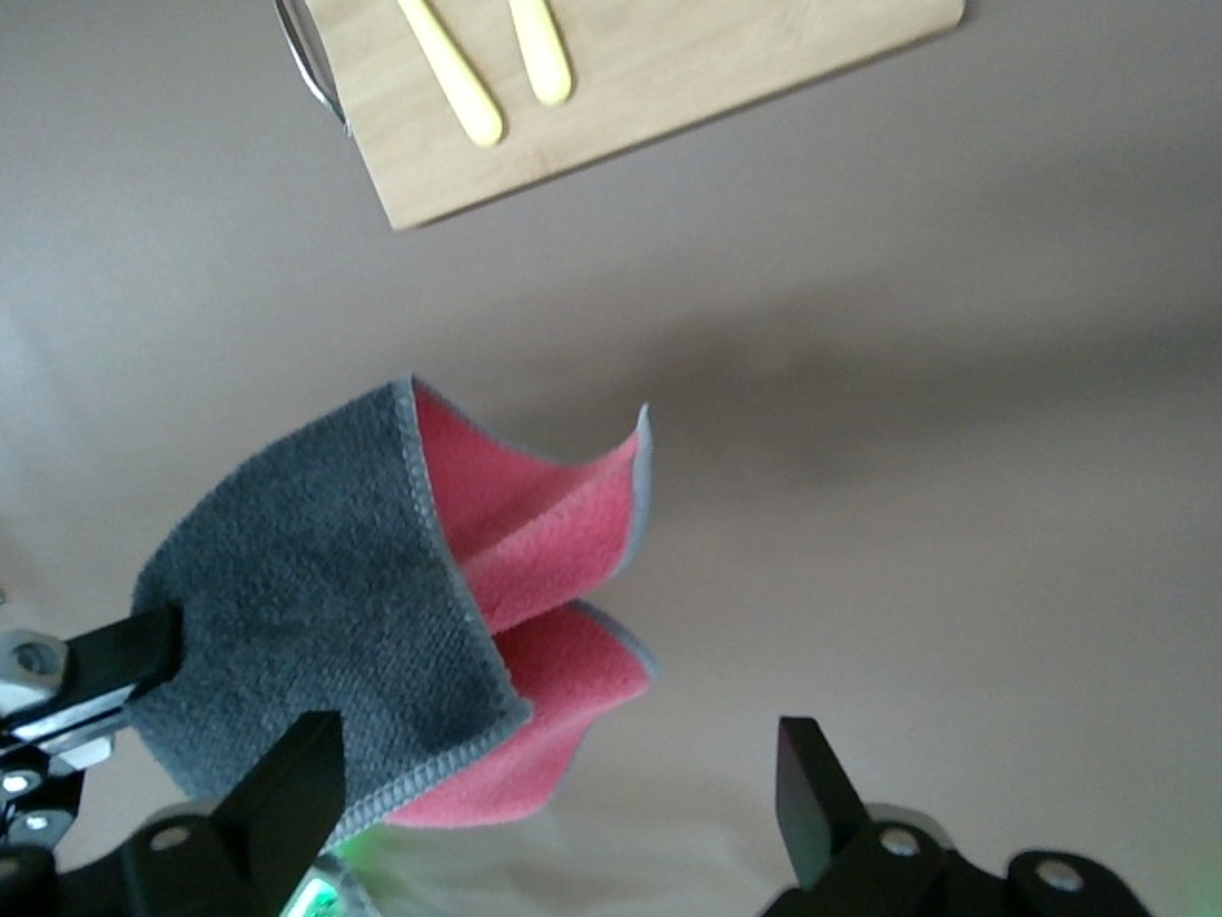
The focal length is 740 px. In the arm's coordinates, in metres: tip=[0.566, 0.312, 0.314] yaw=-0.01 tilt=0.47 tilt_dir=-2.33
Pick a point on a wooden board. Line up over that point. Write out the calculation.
Wooden board: pixel (659, 65)
Spot straight below the gripper: (769, 336)
Gap right in the image ≈ -0.066 m
Gap up in the image ≈ 0.142 m
Image right, in the arm's axes = (cos(yaw), sin(yaw)) = (cos(-0.01), sin(-0.01)) = (1.000, -0.010)
Image up, in the arm's axes = (-sin(yaw), cos(yaw)) = (0.010, 1.000)
Move = gap right * image right + gap up * image up = -0.066 * (1.000, -0.010) + 0.142 * (0.010, 1.000) = (-0.065, 0.143) m
Target = tip + move = (0.566, 0.312) + (-0.065, 0.143) = (0.501, 0.455) m
Length of the move = sqrt((-0.065)^2 + 0.143^2) = 0.157 m
Lined up before moving (within 0.02 m)? 0.157 >= 0.02, so no
